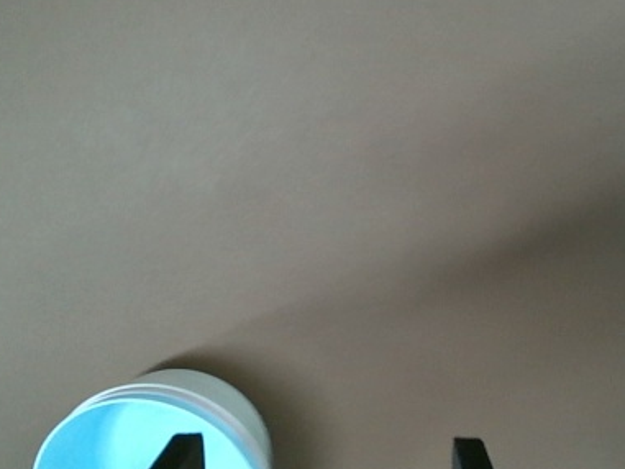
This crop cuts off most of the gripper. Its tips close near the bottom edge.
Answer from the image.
Is the small round white plastic bowl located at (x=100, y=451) still farther away than 5.2 inches along the line the tool tip is pointing? yes
What's the lateral misalignment of the small round white plastic bowl relative to the jaws? 5.4 inches to the left
